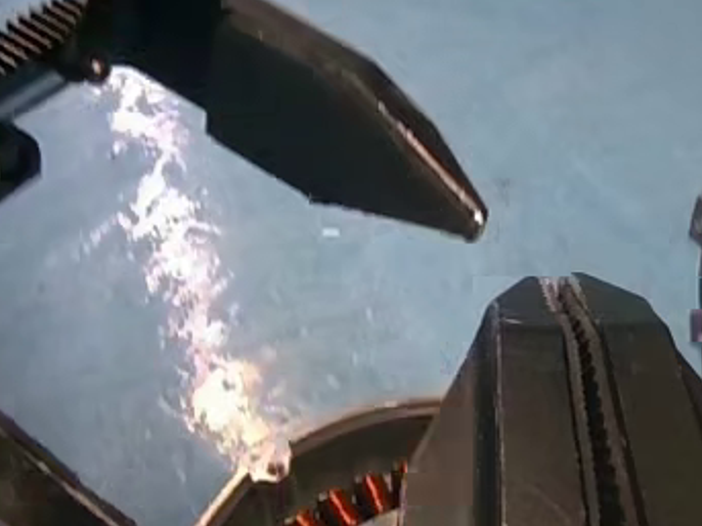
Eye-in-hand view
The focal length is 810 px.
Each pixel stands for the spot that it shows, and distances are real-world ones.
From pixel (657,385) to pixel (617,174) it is 213 millimetres.
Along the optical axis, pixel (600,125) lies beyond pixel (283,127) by 164 millimetres.
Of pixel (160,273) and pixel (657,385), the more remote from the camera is pixel (160,273).
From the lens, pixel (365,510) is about 143 millimetres away.
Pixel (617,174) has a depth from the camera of 269 millimetres.
